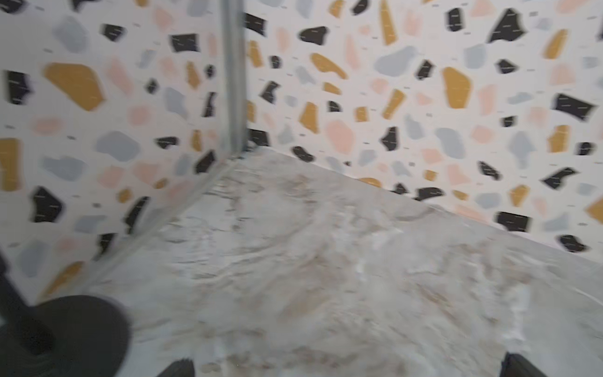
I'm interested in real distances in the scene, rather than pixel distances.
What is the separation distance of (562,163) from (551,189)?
4.4 centimetres

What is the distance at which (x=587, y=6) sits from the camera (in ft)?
1.136

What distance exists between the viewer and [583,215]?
1.469 feet

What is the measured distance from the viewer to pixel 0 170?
35.5cm

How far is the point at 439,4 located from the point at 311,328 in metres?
0.430

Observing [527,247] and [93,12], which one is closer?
[93,12]

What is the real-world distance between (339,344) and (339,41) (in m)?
0.418

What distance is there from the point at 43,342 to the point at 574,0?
65.0 cm

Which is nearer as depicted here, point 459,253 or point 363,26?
point 459,253

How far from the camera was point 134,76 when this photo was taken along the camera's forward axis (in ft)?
1.477

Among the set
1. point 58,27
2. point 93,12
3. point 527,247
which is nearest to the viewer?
point 58,27

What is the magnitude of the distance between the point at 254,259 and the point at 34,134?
0.257m

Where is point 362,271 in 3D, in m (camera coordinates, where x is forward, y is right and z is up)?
(0.402, 0.082, -0.102)

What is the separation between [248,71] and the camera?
2.012ft

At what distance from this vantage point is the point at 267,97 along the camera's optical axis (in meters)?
0.618

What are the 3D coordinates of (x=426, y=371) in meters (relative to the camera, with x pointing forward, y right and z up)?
(0.304, 0.129, -0.177)

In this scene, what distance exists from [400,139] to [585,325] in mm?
359

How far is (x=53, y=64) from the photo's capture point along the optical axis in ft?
1.212

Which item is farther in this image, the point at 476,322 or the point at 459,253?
the point at 459,253

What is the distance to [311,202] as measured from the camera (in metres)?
0.506

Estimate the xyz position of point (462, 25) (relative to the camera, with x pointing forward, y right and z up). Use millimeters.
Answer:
(419, 226, 214)

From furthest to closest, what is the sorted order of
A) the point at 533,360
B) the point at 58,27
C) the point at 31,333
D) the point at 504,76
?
the point at 504,76
the point at 58,27
the point at 533,360
the point at 31,333

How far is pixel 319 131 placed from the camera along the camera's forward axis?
1.974ft
